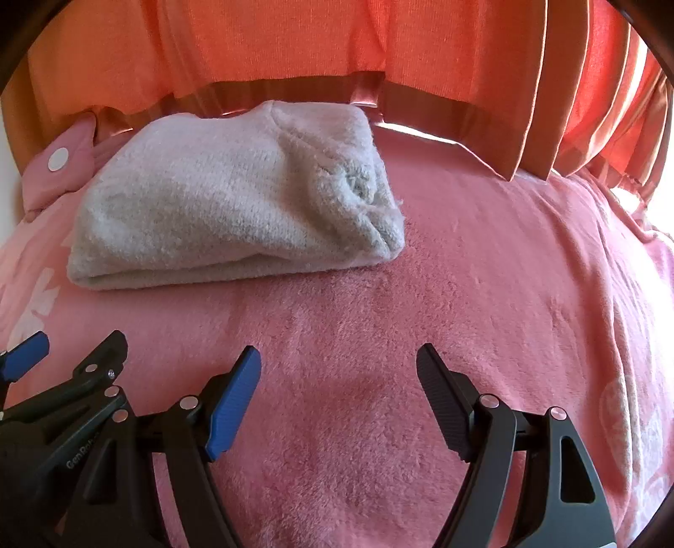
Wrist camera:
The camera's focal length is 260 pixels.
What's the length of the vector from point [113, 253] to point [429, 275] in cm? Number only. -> 20.7
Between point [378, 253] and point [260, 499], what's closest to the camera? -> point [260, 499]
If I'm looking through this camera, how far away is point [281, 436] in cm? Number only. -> 10.3
